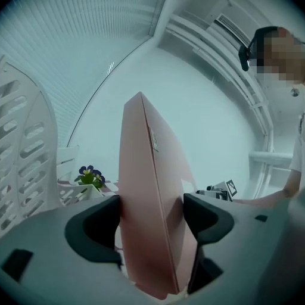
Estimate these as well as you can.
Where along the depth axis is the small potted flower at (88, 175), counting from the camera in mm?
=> 299
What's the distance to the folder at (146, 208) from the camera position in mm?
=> 66
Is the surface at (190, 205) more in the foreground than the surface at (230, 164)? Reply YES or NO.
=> YES
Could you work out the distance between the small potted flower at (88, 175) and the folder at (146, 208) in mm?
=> 337
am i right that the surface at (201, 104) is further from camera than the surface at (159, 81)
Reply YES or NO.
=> YES
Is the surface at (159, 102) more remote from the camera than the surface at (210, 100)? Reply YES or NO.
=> NO
